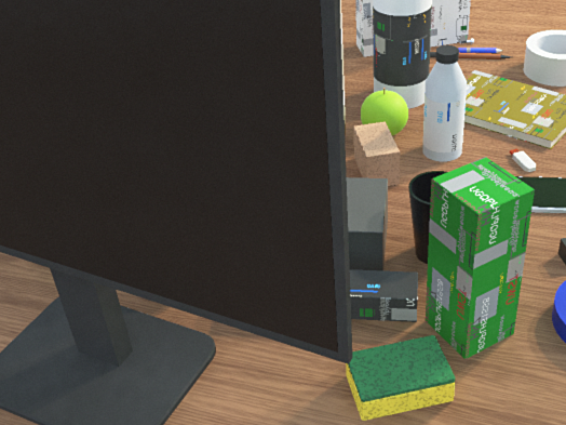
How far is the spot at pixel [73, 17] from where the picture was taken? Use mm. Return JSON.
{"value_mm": 566}
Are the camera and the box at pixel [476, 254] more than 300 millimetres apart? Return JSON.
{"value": true}
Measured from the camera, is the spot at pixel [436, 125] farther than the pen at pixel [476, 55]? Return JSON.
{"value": false}
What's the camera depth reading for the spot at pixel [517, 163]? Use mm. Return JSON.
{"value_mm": 1100}
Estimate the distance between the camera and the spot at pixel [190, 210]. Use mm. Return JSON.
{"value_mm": 627}
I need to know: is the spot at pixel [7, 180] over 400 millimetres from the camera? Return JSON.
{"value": true}
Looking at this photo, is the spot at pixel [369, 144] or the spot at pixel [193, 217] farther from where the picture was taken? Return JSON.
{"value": "spot at pixel [369, 144]"}
